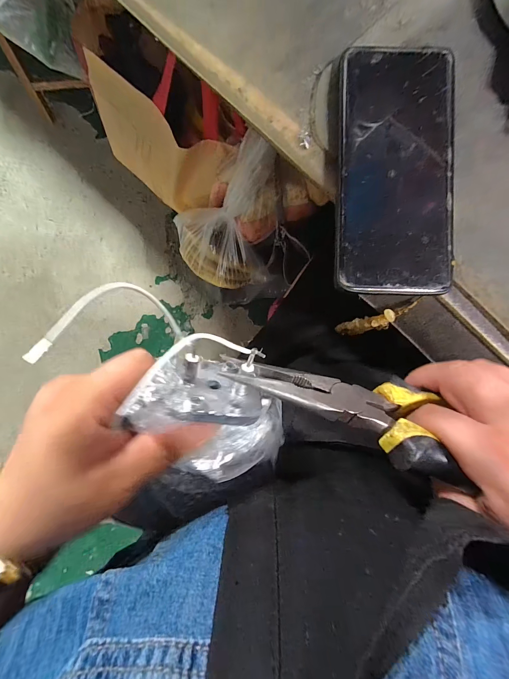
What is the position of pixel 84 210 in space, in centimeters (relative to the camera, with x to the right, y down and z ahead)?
(-59.6, -45.2, 101.5)

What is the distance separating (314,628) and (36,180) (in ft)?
4.511

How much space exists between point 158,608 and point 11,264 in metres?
1.245

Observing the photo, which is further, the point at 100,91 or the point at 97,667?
the point at 100,91

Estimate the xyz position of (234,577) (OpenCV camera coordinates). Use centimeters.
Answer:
(-0.8, 9.8, 11.9)

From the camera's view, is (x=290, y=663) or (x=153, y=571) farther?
(x=153, y=571)

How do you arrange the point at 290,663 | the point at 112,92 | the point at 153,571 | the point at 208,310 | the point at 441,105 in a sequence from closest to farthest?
the point at 290,663 < the point at 153,571 < the point at 441,105 < the point at 112,92 < the point at 208,310

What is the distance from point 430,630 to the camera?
107 millimetres

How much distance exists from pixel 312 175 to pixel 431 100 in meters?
0.088

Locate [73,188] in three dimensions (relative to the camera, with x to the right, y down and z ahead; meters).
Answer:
(-0.635, -0.528, 1.017)

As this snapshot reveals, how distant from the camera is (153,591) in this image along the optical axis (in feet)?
0.392

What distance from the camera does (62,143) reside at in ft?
3.313

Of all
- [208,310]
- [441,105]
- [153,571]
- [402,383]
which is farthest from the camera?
[208,310]

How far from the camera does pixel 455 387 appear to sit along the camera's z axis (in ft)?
0.515

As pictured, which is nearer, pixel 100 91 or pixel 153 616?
pixel 153 616

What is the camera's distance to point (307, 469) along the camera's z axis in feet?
0.732

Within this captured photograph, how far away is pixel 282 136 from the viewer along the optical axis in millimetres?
210

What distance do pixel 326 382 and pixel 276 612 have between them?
10.1cm

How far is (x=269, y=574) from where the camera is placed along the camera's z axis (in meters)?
0.119

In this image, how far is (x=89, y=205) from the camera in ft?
3.333

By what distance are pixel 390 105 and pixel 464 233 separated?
102mm

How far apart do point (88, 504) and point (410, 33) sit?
1.184 ft

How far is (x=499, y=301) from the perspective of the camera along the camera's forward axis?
0.202 m
